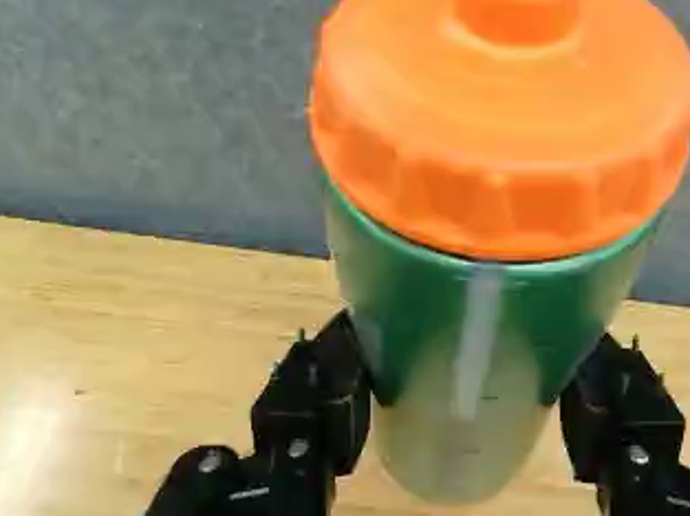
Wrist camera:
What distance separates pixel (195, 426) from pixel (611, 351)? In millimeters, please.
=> About 278 mm
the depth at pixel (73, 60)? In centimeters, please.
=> About 36.9 cm
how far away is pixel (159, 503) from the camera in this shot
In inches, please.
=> About 4.9 in
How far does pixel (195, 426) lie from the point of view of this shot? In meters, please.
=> About 0.351 m
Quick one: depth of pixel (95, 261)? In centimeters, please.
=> About 44.2 cm
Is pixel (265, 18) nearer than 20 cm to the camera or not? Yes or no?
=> No
